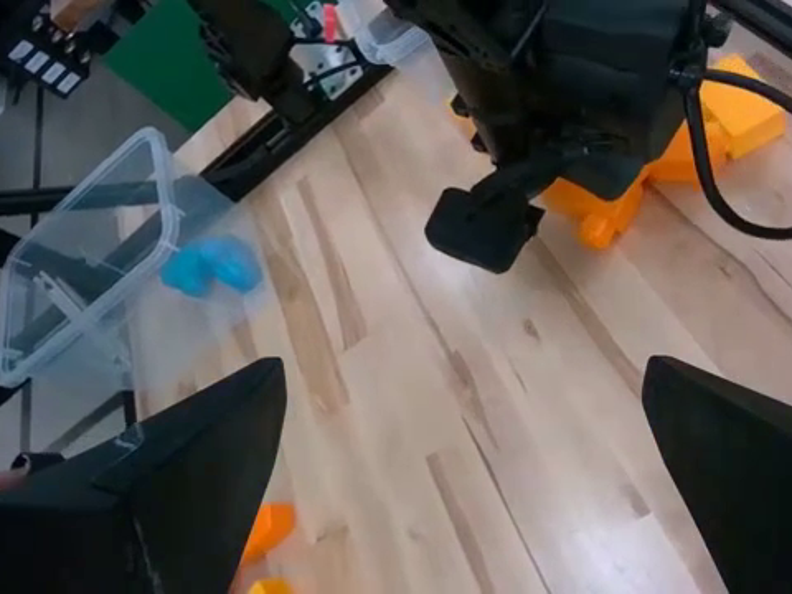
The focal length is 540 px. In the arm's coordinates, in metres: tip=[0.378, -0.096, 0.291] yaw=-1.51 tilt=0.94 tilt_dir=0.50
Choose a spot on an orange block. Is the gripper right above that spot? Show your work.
Orange block: at (276, 517)
Where the gripper would land: (680, 504)
Offset right in the image ≈ -0.318 m
Offset up in the image ≈ 0.000 m
Image right, in the arm's axes = (cos(yaw), sin(yaw)) = (cos(-1.51), sin(-1.51)) = (0.061, -0.998)
Image up, in the arm's axes = (-sin(yaw), cos(yaw)) = (0.998, 0.061)
Move = offset right × image right + offset up × image up = -0.318 × (0.061, -0.998) + 0.000 × (0.998, 0.061) = (-0.019, 0.317) m
New position = tip + move = (0.378, -0.096) + (-0.019, 0.317) = (0.359, 0.221) m
Distance to move = √((-0.019)² + 0.317²) = 0.318 m
Lined up (within 0.02 m)? 0.318 ≥ 0.02, so no
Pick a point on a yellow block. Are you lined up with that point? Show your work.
Yellow block: at (746, 114)
Where the gripper would land: (680, 504)
Offset right in the image ≈ 0.096 m
Offset up in the image ≈ 0.248 m
Image right, in the arm's axes = (cos(yaw), sin(yaw)) = (cos(-1.51), sin(-1.51)) = (0.061, -0.998)
Image up, in the arm's axes = (-sin(yaw), cos(yaw)) = (0.998, 0.061)
Move = offset right × image right + offset up × image up = 0.096 × (0.061, -0.998) + 0.248 × (0.998, 0.061) = (0.253, -0.081) m
New position = tip + move = (0.378, -0.096) + (0.253, -0.081) = (0.631, -0.177) m
Distance to move = √(0.253² + (-0.081)²) = 0.266 m
Lined up (within 0.02 m)? 0.266 ≥ 0.02, so no
